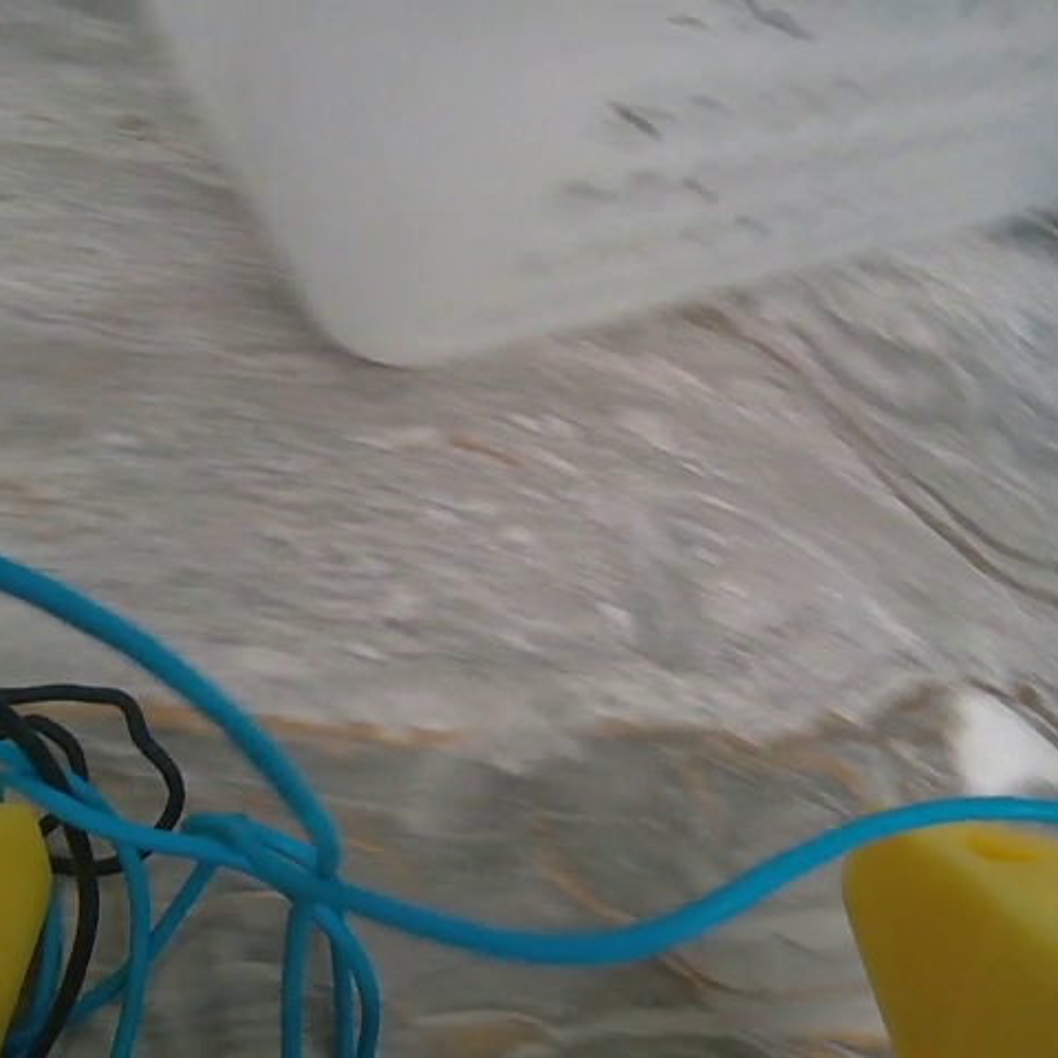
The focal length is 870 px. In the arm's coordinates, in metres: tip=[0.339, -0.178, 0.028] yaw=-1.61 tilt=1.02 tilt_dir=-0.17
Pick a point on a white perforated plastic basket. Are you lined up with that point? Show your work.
White perforated plastic basket: pixel (474, 175)
Going straight down, the gripper lands at: (414, 882)
Offset right in the picture ≈ -0.004 m
Offset up in the picture ≈ 0.062 m
Picture right, in the arm's axes = (cos(yaw), sin(yaw)) = (cos(-1.61), sin(-1.61)) = (-0.039, -0.999)
Picture up, in the arm's axes = (-sin(yaw), cos(yaw)) = (0.999, -0.039)
Move = offset right * picture right + offset up * picture up = -0.004 * (-0.039, -0.999) + 0.062 * (0.999, -0.039) = (0.062, 0.002) m
Target = tip + move = (0.339, -0.178) + (0.062, 0.002) = (0.401, -0.176) m
Distance to move = sqrt(0.062^2 + 0.002^2) = 0.062 m
Lined up (within 0.02 m)? 0.062 >= 0.02, so no
